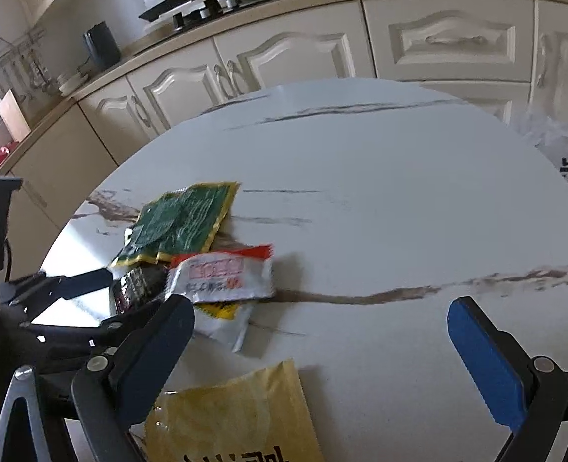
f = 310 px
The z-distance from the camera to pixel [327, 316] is 0.163 m.
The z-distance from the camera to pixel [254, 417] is 0.132 m.
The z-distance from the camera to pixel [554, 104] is 0.491 m.
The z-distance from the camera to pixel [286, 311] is 0.174 m.
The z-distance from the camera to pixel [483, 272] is 0.143 m.
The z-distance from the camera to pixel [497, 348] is 0.068 m.
